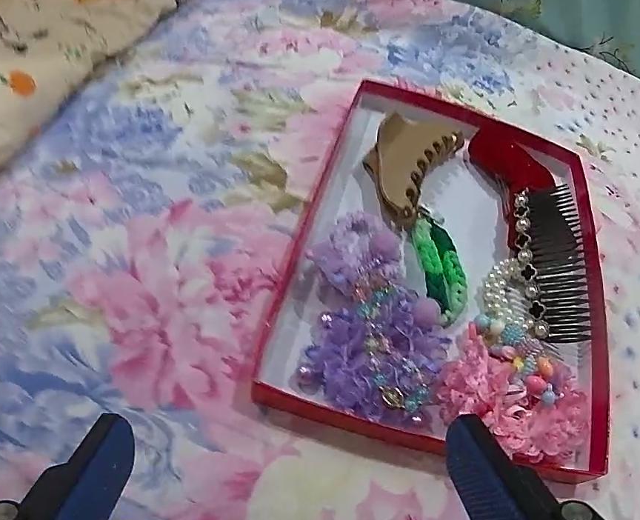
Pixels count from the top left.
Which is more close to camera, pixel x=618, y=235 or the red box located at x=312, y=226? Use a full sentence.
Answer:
When pixel x=618, y=235 and the red box located at x=312, y=226 are compared by distance to the camera, the closer is the red box located at x=312, y=226.
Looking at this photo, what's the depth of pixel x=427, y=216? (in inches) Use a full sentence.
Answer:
The estimated depth of pixel x=427, y=216 from the camera is 12.0 inches.
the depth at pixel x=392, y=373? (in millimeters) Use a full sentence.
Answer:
The estimated depth of pixel x=392, y=373 from the camera is 222 millimeters.
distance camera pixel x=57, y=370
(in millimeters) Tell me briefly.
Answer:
Pixel x=57, y=370 appears at a camera distance of 219 millimeters.
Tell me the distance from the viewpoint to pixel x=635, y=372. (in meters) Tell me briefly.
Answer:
Looking through the camera, pixel x=635, y=372 is about 0.277 meters away.
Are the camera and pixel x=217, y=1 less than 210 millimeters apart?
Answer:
no
